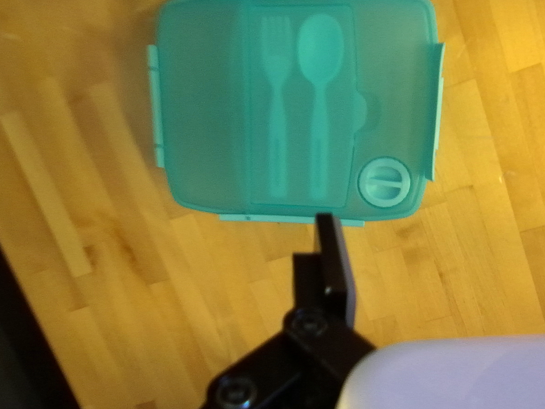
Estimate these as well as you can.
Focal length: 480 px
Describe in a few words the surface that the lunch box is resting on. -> a light brown wooden surface
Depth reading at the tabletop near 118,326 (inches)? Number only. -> 22.9
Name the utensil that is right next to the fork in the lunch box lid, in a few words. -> a spoon
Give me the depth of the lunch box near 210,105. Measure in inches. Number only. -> 16.3
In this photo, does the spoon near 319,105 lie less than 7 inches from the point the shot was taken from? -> nope
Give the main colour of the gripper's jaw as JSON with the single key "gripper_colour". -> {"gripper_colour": "black"}
